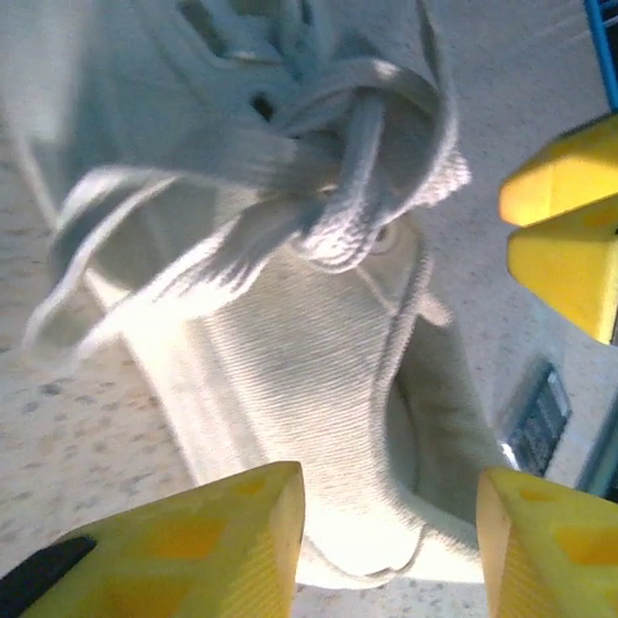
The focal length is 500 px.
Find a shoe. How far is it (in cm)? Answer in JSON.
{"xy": [227, 160], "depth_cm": 10.3}
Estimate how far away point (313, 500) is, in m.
0.132
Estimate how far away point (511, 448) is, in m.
0.298
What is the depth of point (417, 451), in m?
0.146
